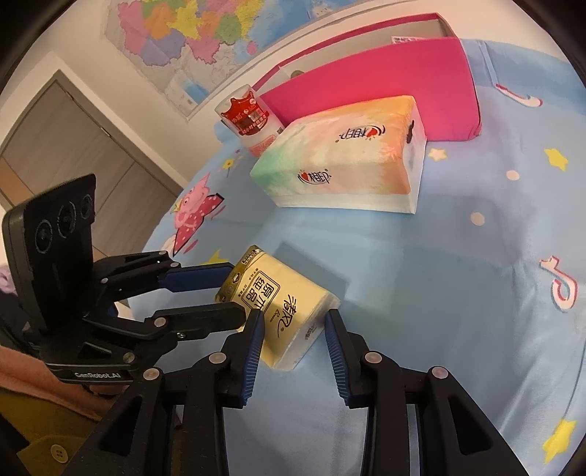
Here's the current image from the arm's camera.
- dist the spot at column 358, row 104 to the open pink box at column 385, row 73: 3.6 centimetres
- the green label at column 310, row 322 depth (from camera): No green label in view
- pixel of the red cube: Not in the image
